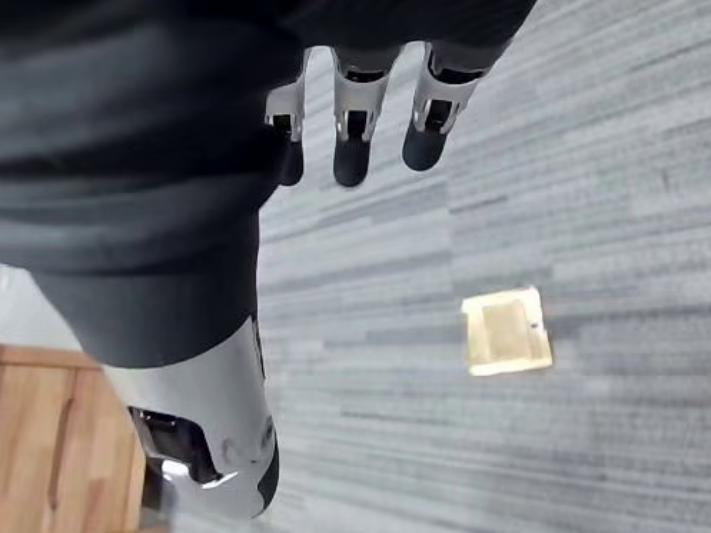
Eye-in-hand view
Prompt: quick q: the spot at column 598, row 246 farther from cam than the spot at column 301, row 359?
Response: no

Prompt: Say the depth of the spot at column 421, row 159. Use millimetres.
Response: approximately 187 mm

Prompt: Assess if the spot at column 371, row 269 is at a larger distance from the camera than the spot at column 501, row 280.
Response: yes

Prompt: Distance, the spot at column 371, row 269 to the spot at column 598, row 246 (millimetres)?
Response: approximately 367 mm

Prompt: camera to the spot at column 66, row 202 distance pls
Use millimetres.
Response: approximately 49 mm

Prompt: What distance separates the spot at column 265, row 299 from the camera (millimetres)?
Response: approximately 1028 mm

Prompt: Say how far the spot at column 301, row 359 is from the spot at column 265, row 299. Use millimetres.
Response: approximately 203 mm

